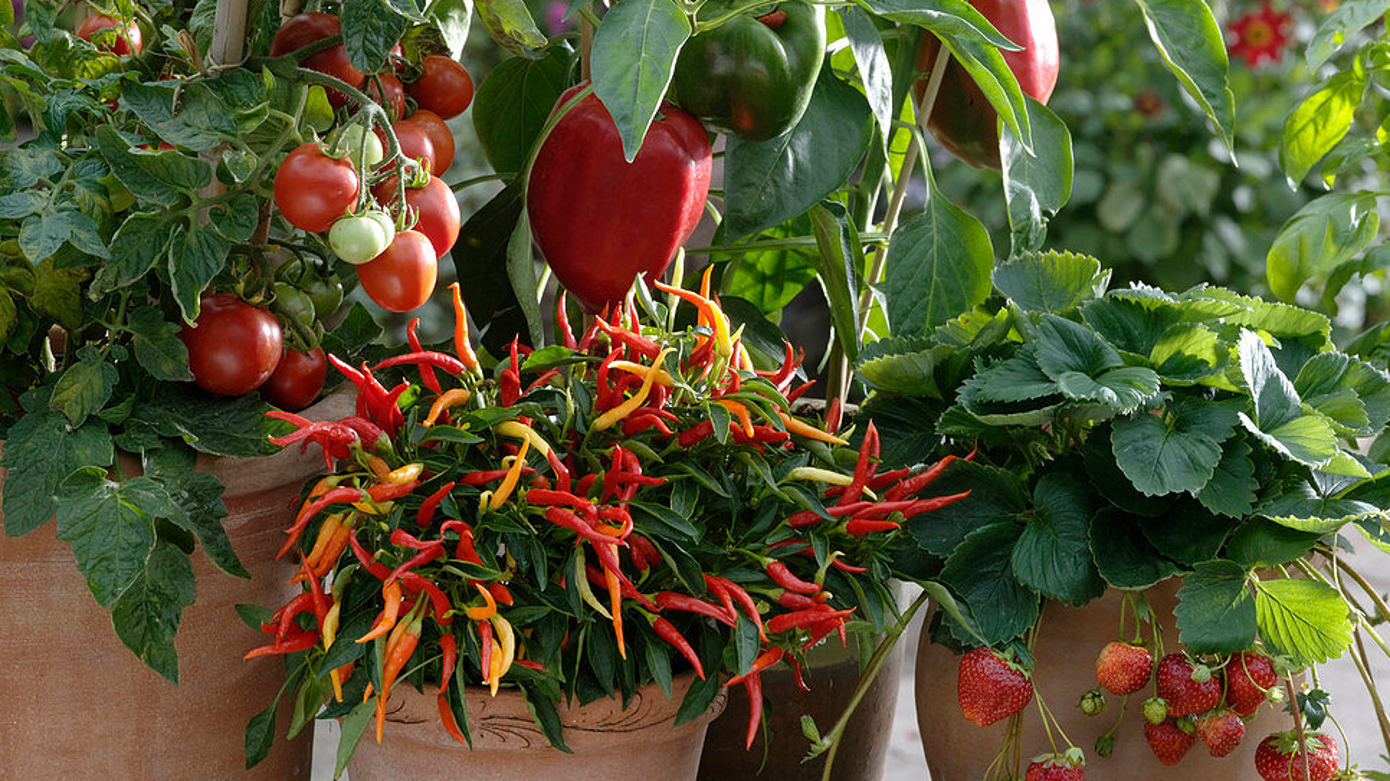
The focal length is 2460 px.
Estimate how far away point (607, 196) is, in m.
1.15
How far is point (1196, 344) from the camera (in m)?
1.11
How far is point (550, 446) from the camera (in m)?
1.08
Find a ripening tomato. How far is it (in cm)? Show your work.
Position in the image: (232, 344)
Opposite edges: (212, 292), (249, 390)
Size in the image = √((249 − 212)² + (390 − 292)²) = 105 px
Real size ≈ 4.7 cm
Distance = focal length × real size / size in the image = 2460 × 4.7 / 105 = 110.1 cm
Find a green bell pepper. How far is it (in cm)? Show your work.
Position in the image: (753, 65)
Opposite edges: (702, 121), (809, 0)
Size in the image = √((809 − 702)² + (121 − 0)²) = 162 px
Real size ≈ 7.5 cm
Distance = focal length × real size / size in the image = 2460 × 7.5 / 162 = 113.9 cm
